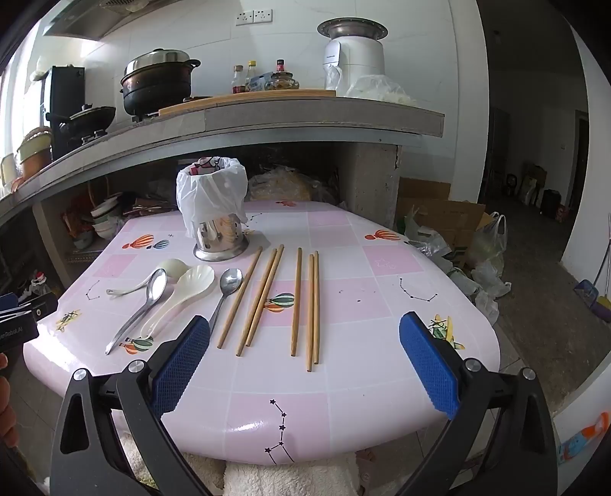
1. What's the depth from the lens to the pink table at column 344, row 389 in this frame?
The depth is 20.5 centimeters.
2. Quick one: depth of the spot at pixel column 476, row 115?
It's roughly 91.3 centimeters from the lens.
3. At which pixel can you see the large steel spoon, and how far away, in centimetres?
column 141, row 305, 30.8 centimeters
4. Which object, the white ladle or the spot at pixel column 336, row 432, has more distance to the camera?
The white ladle is the farther one.
